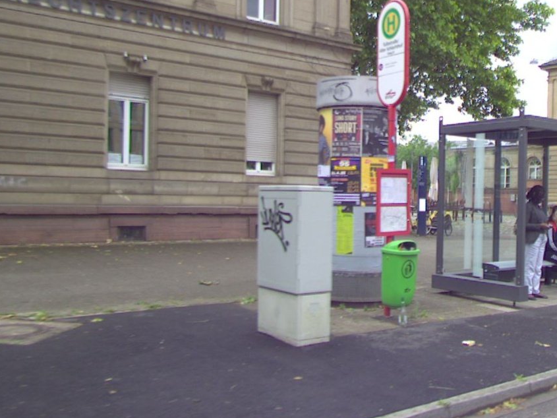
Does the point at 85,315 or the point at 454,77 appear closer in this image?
the point at 85,315

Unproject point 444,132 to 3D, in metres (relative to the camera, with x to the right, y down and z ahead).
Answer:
(2.45, -1.08, 9.39)

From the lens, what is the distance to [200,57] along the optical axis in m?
16.1

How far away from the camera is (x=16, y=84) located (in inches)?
554

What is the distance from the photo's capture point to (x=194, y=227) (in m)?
16.1

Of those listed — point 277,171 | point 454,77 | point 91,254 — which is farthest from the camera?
point 454,77

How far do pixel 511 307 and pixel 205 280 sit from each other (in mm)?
4511

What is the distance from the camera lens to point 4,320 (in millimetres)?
7439

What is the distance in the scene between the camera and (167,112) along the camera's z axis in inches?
617

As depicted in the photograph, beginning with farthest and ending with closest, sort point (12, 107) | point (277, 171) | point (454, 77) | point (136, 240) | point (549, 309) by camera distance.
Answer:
1. point (454, 77)
2. point (277, 171)
3. point (136, 240)
4. point (12, 107)
5. point (549, 309)

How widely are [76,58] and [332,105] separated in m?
8.30

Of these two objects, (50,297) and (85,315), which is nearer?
(85,315)

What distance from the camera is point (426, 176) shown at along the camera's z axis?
22329 mm

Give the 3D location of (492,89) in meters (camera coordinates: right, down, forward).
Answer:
(8.17, -4.40, 24.13)

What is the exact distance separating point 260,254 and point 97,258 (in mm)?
6560

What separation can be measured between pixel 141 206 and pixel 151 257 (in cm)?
288

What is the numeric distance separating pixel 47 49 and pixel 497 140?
31.2ft

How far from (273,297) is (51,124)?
375 inches

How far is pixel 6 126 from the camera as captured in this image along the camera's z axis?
1397 centimetres

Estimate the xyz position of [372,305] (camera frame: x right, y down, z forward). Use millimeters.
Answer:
(1185, 1160, 8066)

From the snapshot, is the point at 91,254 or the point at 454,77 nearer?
the point at 91,254

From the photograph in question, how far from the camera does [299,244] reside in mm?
6102

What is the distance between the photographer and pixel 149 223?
50.7ft
